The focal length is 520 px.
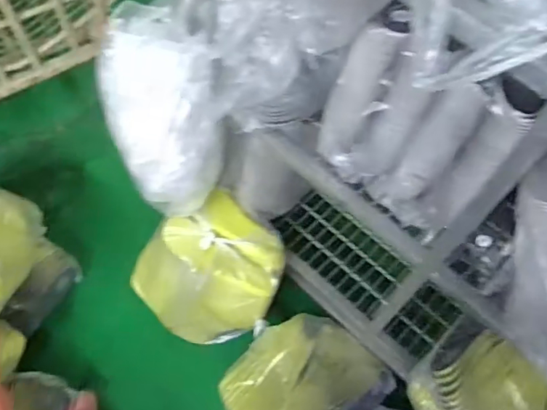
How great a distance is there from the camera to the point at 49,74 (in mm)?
1388

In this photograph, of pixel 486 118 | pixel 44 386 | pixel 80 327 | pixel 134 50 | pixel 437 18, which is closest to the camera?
pixel 437 18

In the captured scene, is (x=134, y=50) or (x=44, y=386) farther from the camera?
(x=44, y=386)

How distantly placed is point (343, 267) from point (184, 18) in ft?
2.134

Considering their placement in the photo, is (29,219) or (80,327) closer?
(29,219)

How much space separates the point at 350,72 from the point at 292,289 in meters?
0.683

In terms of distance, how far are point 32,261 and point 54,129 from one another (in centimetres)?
53.8

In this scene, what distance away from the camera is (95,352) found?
1512mm

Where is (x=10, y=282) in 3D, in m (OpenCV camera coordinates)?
(-0.563, 0.169, 1.088)

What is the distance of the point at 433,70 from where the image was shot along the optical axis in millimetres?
468

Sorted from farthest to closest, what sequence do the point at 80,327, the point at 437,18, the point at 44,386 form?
the point at 80,327 → the point at 44,386 → the point at 437,18

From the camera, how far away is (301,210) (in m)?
1.244

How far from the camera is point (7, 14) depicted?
1.247 m

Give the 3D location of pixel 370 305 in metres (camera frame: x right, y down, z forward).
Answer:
(0.220, 0.232, 1.169)

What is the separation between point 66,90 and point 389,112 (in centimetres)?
114.6

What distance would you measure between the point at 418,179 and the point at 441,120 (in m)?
0.111

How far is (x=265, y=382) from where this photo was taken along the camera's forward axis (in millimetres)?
1091

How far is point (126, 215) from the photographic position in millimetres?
1595

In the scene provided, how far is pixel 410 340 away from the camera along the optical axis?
113.6cm

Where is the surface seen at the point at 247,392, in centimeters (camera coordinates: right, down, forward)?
(-5.7, 41.2, 109.8)

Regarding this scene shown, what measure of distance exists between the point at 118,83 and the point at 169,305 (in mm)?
543

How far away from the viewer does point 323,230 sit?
48.82 inches

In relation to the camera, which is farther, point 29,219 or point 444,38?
point 29,219
